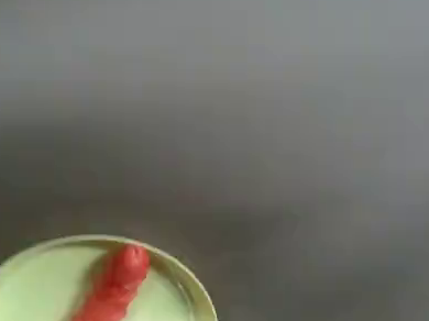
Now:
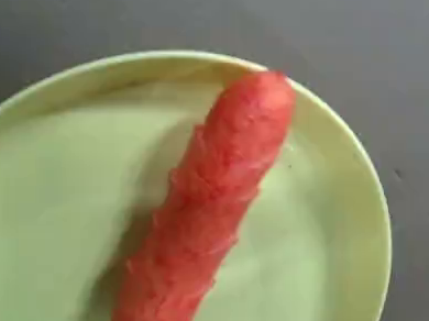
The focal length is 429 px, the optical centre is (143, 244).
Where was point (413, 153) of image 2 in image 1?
[248, 277]
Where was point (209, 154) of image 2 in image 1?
[115, 290]
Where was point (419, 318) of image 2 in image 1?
out of view
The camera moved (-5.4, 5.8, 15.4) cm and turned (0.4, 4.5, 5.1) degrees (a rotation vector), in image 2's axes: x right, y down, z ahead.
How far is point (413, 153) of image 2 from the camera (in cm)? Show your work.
Match in image 1: (248, 277)
Lens distortion: small
Corrected for the turn = (248, 277) rotated by (-0.4, -4.5, -5.1) degrees = (216, 272)
Disparity in x = 216 - 413 = -197 px
Pixels from centre = 216 - 143 = 73 px
Depth = (focal length × move right - pixels from centre × move ahead) / disparity = (429 × (-5.4) - 73 × 15.4) / (-197) = (-2316.6 - 1124.2) / (-197) = -3440.8 / (-197) = 17.5 cm
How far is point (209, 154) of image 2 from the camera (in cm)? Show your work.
Match in image 1: (115, 290)
Lens distortion: small
Corrected for the turn = (115, 290) rotated by (-0.4, -4.5, -5.1) degrees = (85, 297)
Disparity in y = 297 - 154 = 143 px
Pixels from centre = 297 - 244 = 53 px
Depth = (focal length × move down - pixels from centre × move ahead) / disparity = (429 × 5.8 - 53 × 15.4) / 143 = (2488.2 - 816.2) / 143 = 1672 / 143 = 11.7 cm
